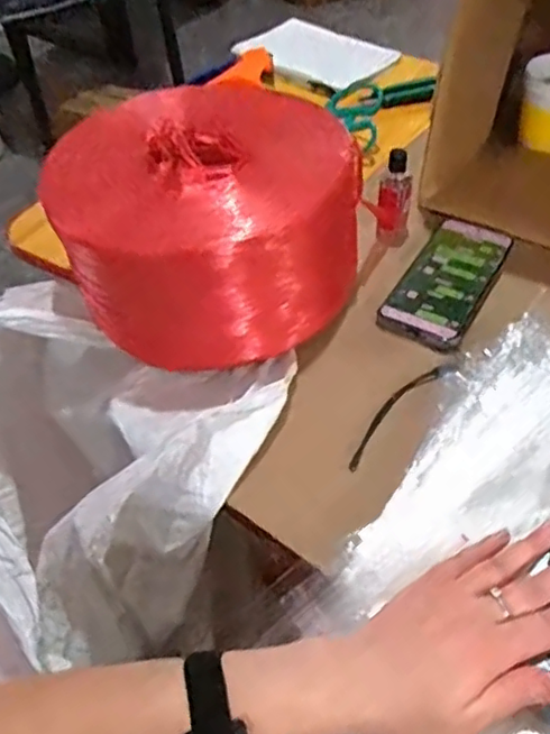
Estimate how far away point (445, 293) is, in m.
0.64
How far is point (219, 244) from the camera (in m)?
0.56
